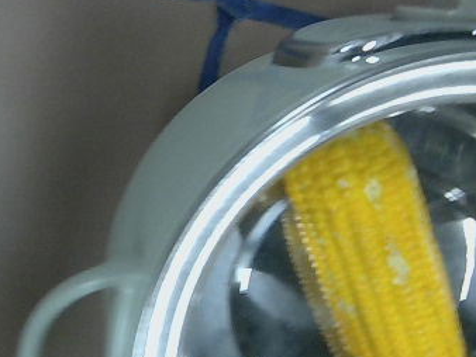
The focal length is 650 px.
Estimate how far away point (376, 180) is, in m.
0.272
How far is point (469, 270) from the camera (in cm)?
33.9
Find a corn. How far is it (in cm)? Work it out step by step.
Pixel: (357, 228)
Opposite edges: (315, 311), (444, 273)
Apparent size = √((444 − 315)² + (311 − 273)²) = 134 px
Real size ≈ 6.0 cm
Distance = focal length × real size / apparent size = 650 × 6.0 / 134 = 29.1 cm
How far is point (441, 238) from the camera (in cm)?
33.3
